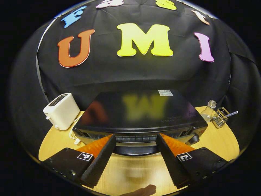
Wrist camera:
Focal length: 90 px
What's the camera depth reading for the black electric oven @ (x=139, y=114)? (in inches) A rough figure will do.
The camera is 7 inches from the black electric oven @ (x=139, y=114).
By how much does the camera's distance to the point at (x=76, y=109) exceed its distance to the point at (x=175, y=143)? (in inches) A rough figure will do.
Around 14 inches, I think.
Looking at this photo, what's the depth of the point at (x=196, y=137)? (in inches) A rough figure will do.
Close to 5 inches.
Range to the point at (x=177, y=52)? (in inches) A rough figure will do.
About 16 inches from the camera.
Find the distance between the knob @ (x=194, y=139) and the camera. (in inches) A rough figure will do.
Estimated at 6 inches.
